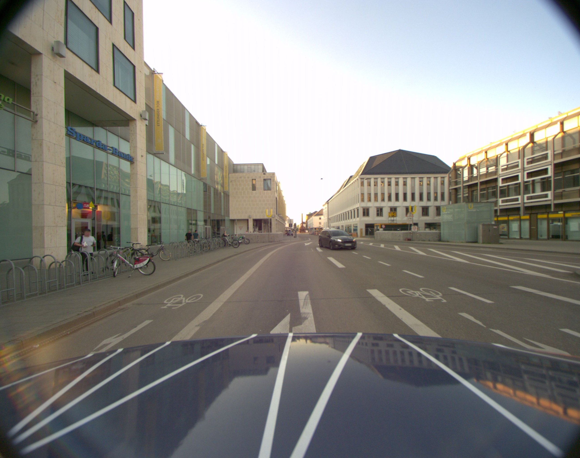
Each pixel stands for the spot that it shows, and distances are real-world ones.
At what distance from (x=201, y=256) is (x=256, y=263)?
5.13 metres

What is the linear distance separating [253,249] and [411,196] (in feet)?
131

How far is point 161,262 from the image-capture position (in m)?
11.3

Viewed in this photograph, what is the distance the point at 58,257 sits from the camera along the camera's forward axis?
9.06 m

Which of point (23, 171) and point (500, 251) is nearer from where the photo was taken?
point (23, 171)

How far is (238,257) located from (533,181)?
33.4 metres

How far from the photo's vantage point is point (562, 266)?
806cm

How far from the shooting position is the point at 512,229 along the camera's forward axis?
2544 cm

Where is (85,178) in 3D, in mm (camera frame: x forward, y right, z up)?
(13507, -13637, 3479)

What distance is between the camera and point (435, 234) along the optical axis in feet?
79.0

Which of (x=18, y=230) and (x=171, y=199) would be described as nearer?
(x=18, y=230)

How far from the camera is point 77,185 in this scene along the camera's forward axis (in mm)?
13004

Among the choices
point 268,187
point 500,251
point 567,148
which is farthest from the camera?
point 268,187

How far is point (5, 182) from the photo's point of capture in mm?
9784

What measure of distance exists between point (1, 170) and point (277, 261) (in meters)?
13.8

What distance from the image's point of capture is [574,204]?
19.8m

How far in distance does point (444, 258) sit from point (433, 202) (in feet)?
133

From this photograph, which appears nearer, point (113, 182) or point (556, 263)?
point (556, 263)

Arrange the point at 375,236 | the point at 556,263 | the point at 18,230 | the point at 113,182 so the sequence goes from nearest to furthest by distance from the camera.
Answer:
the point at 556,263, the point at 18,230, the point at 113,182, the point at 375,236

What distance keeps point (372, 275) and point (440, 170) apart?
4950 cm

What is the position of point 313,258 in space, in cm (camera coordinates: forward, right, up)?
(1124, 123, -151)

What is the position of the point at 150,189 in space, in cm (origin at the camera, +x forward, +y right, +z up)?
(1959, -1356, 401)

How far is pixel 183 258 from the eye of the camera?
13.0 m
